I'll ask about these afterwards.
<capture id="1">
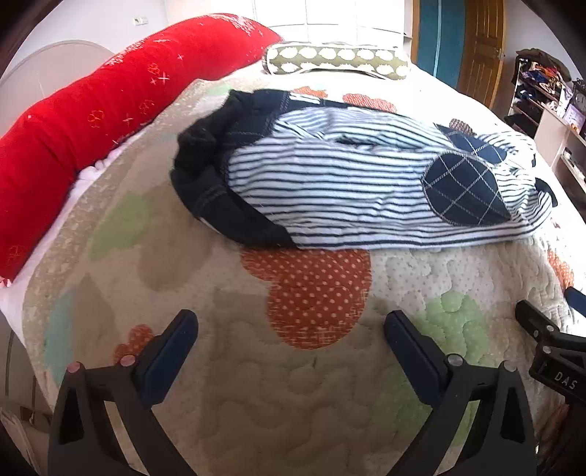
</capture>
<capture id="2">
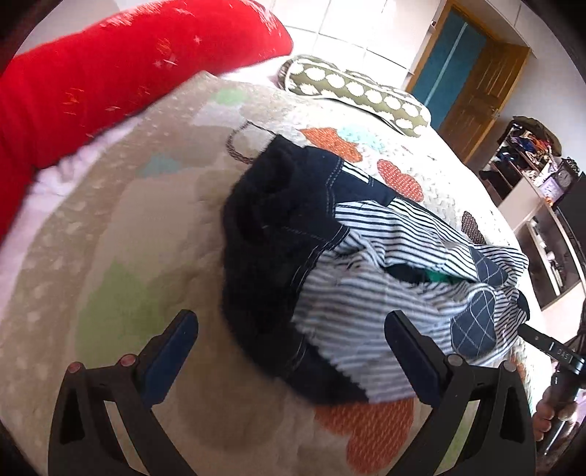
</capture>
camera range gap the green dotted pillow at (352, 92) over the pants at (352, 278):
294 mm
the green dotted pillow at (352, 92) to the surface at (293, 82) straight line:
141 mm
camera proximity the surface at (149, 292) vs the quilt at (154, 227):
The surface at (149, 292)
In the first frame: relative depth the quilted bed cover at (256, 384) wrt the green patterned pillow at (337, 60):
-338 mm
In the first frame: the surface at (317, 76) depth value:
436 mm
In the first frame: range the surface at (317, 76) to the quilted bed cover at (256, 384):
598 mm
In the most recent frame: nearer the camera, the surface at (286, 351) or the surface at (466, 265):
The surface at (286, 351)
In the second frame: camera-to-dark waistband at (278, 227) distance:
153 mm
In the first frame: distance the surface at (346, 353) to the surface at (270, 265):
69 mm
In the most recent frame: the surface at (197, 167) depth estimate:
216 mm
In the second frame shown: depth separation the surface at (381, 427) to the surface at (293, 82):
323 mm
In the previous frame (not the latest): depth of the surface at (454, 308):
109 mm
